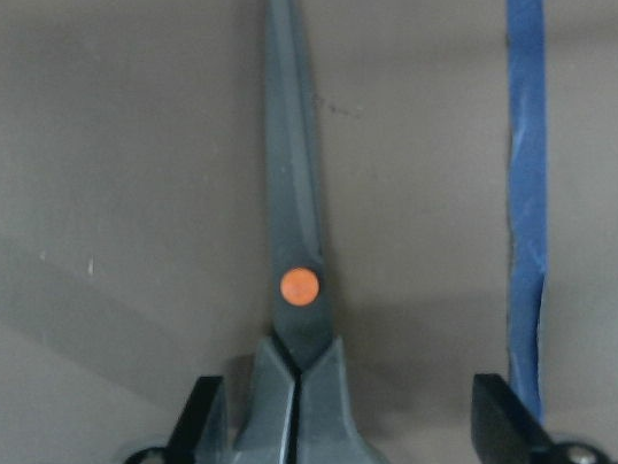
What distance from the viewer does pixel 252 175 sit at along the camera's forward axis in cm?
14.7

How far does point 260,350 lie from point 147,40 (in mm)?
90

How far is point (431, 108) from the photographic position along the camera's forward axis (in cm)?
14.8

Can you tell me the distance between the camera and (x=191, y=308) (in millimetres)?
151

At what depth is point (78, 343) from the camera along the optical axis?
15.1 cm

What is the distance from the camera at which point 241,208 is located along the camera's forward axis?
14.8 centimetres

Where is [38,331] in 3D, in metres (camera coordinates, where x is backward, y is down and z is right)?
(-0.150, 0.028, -0.077)

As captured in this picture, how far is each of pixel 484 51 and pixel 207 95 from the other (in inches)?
3.01

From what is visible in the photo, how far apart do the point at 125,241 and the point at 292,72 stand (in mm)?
65

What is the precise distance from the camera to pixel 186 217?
0.485ft

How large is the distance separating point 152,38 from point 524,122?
10.4 centimetres

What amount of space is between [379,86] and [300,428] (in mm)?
99

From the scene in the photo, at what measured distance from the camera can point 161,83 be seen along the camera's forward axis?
0.143 m

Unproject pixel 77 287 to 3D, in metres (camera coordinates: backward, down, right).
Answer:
(-0.149, 0.016, -0.065)

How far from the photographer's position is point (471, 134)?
0.488ft

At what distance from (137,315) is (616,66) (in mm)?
151

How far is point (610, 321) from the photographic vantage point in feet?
0.515

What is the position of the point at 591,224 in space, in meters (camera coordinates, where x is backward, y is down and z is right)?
(-0.153, -0.002, 0.081)
